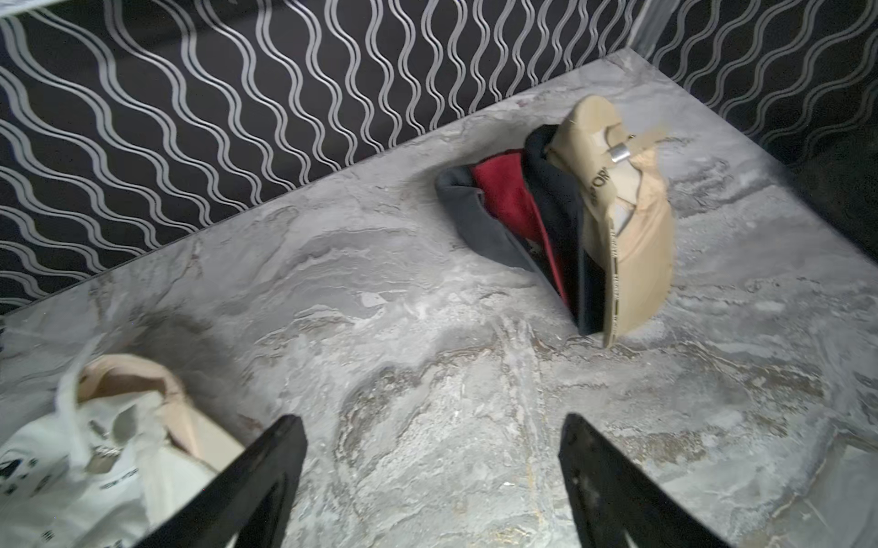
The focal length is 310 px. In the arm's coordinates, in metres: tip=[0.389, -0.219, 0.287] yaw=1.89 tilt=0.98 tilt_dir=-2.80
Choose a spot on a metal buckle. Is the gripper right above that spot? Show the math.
Metal buckle: pixel (620, 154)
Spot straight below the gripper: (442, 438)
Gap right in the image: about 0.221 m
Gap up in the image: about 0.278 m
Image right, in the arm's axes = (cos(yaw), sin(yaw)) = (cos(1.89), sin(1.89)) = (-0.314, 0.949)
Image up, in the arm's axes = (-sin(yaw), cos(yaw)) = (-0.949, -0.314)
Move = gap right * image right + gap up * image up = 0.221 * (-0.314, 0.949) + 0.278 * (-0.949, -0.314) = (-0.333, 0.122) m
New position = tip + move = (0.389, -0.219) + (-0.333, 0.122) = (0.056, -0.097) m
Distance to move = sqrt((-0.333)^2 + 0.122^2) = 0.355 m
Lined up (within 0.02 m)? 0.355 >= 0.02, so no
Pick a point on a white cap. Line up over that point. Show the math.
White cap: pixel (72, 455)
Spot straight below the gripper: (442, 438)
Gap right in the image: about -0.346 m
Gap up in the image: about -0.011 m
Image right, in the arm's axes = (cos(yaw), sin(yaw)) = (cos(1.89), sin(1.89)) = (-0.314, 0.949)
Image up, in the arm's axes = (-sin(yaw), cos(yaw)) = (-0.949, -0.314)
Move = gap right * image right + gap up * image up = -0.346 * (-0.314, 0.949) + (-0.011) * (-0.949, -0.314) = (0.119, -0.325) m
New position = tip + move = (0.389, -0.219) + (0.119, -0.325) = (0.508, -0.544) m
Distance to move = sqrt(0.119^2 + (-0.325)^2) = 0.346 m
Lined up already (within 0.02 m)? 0.346 >= 0.02, so no
